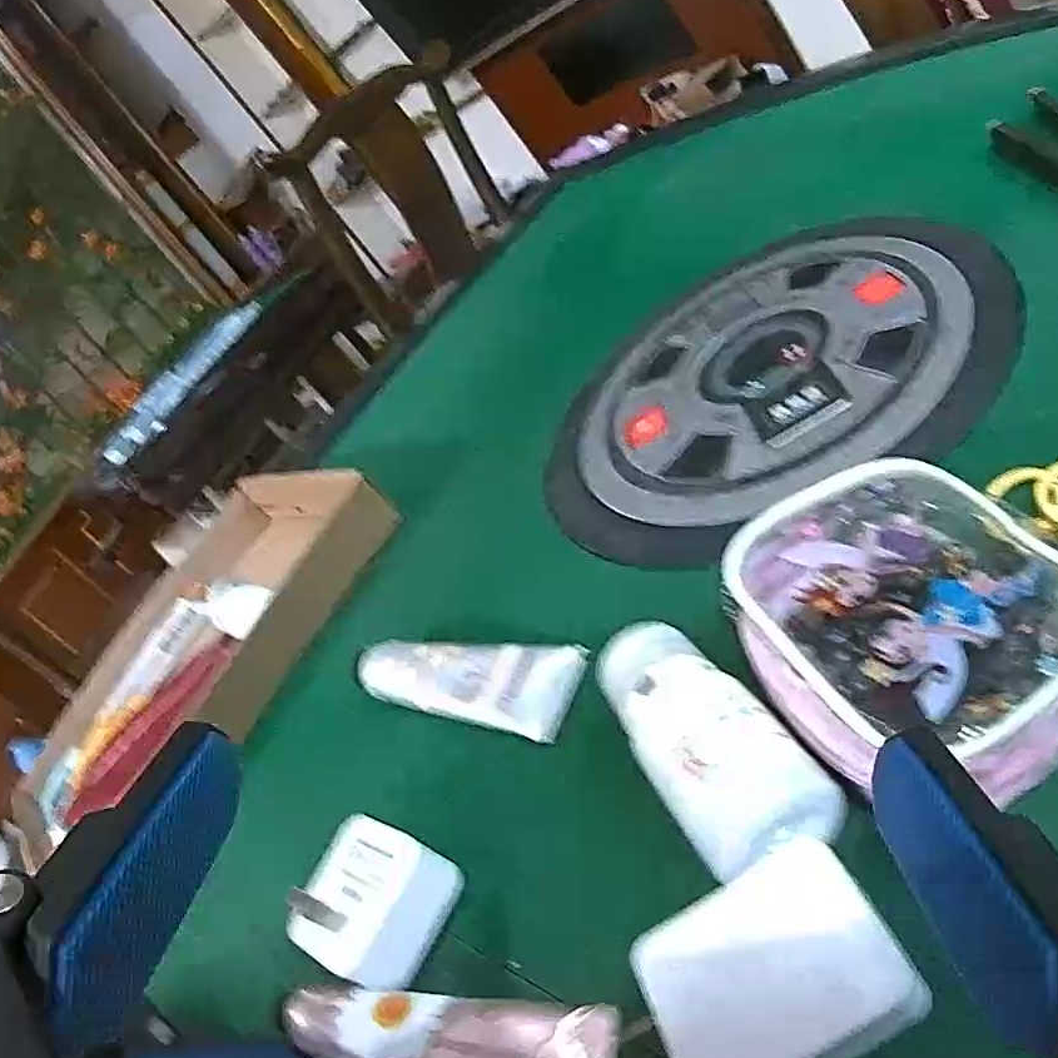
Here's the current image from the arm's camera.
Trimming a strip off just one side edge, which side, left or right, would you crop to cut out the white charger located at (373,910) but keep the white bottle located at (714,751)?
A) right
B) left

B)

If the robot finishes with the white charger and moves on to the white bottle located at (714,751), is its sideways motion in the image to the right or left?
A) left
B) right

B)

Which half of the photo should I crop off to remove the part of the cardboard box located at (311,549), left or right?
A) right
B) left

B)

